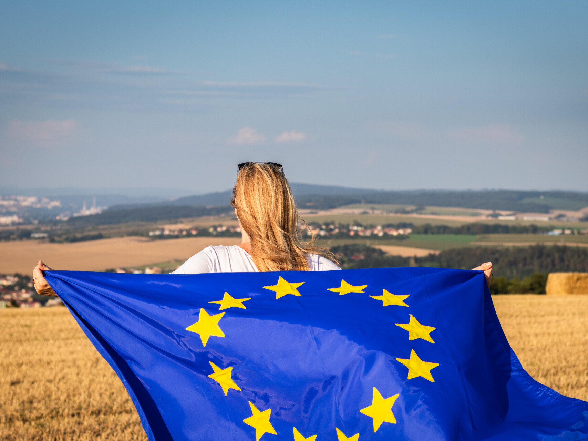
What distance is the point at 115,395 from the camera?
297 inches

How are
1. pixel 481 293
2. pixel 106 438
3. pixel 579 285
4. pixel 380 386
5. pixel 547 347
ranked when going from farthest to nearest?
pixel 579 285 > pixel 547 347 > pixel 106 438 > pixel 481 293 > pixel 380 386

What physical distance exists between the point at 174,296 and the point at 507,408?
2.40 meters

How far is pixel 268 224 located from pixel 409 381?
1279 mm

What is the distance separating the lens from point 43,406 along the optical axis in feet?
23.1

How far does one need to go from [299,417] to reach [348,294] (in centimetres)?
90

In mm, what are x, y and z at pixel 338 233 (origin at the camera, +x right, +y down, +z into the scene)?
(4415, 1258, 52772)

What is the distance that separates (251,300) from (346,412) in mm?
980

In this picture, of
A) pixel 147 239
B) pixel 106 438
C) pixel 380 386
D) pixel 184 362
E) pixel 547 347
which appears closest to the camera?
pixel 380 386

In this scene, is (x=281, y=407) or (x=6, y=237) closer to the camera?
(x=281, y=407)

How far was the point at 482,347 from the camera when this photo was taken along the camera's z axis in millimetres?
3768

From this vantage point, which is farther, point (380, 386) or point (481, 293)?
point (481, 293)

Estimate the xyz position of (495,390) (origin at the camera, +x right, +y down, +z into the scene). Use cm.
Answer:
(137, 116, 356)

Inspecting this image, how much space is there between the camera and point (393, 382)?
294 centimetres

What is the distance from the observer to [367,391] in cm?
294

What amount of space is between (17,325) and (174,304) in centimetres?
1350

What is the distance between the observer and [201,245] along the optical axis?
2255 inches

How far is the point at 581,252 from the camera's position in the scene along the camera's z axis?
6730 centimetres

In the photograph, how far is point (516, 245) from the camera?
7143 centimetres

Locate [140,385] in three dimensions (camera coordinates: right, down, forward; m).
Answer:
(-1.01, 1.08, 3.50)

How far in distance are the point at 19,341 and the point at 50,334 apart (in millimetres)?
1151

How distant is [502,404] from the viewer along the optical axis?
352 cm

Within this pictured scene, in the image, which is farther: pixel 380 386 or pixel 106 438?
pixel 106 438
